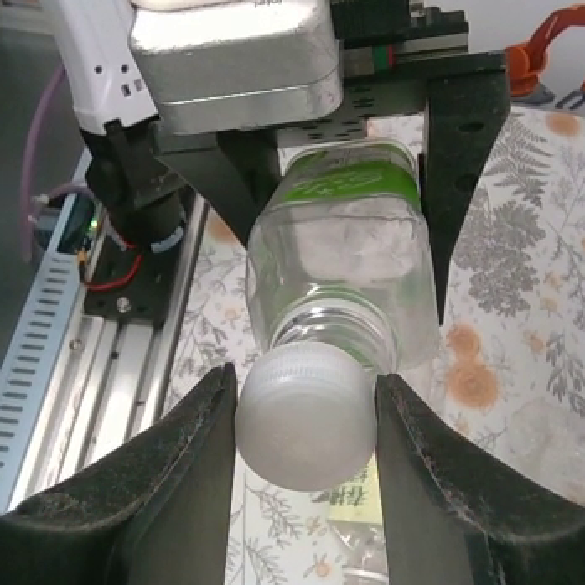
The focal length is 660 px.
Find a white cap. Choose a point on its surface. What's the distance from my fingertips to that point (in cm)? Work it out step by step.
Where the fingertips would meet: pixel (307, 387), depth ≈ 14.9 cm
White cap: pixel (307, 424), depth ≈ 13.9 cm
Forward = object depth − fingertip depth = 13.9 − 14.9 = -1.0 cm
Right of the fingertips ≈ 0.0 cm
Down from the fingertips ≈ 0.7 cm
Distance = √(forward² + right² + down²) = √((-1.0)² + 0.0² + 0.7²) = 1.2 cm
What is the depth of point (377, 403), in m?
0.14
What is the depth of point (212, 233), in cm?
62.5
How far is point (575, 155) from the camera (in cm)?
73.5
